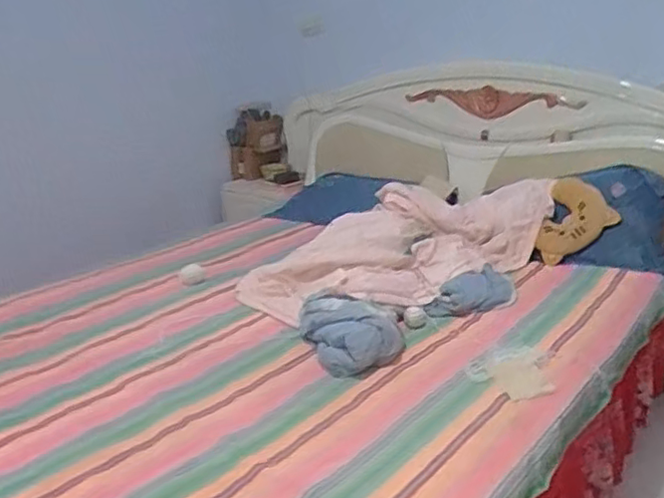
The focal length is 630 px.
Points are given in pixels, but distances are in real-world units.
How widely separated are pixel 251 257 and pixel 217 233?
1.071 feet

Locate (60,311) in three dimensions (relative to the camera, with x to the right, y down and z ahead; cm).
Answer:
(-81.4, 18.6, 187.5)

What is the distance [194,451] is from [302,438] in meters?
0.221

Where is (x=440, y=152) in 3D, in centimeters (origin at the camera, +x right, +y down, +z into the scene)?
(47.7, -42.2, 275.5)

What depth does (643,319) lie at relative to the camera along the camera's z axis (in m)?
1.859

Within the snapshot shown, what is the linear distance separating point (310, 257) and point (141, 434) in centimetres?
83.2

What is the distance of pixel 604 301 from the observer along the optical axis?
1858 mm

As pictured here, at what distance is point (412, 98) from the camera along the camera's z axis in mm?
2684

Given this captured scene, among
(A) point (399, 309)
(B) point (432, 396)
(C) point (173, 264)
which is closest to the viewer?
(B) point (432, 396)

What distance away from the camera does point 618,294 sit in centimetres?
189.7

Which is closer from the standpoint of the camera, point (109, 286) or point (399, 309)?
point (399, 309)

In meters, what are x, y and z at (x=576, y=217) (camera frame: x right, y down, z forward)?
(0.835, -0.107, 2.139)

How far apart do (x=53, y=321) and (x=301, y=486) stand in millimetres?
1017

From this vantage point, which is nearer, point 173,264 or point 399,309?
point 399,309

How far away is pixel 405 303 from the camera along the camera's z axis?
5.880ft

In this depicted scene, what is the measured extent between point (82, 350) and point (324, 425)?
0.780 m

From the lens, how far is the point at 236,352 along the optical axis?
5.525 feet

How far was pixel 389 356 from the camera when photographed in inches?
61.56

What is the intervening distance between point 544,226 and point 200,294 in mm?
1182

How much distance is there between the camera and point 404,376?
152.8 cm

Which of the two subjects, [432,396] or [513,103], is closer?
[432,396]

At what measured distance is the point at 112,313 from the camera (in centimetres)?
188.8

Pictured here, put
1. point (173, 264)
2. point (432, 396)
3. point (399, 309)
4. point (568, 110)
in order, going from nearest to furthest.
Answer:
point (432, 396), point (399, 309), point (173, 264), point (568, 110)
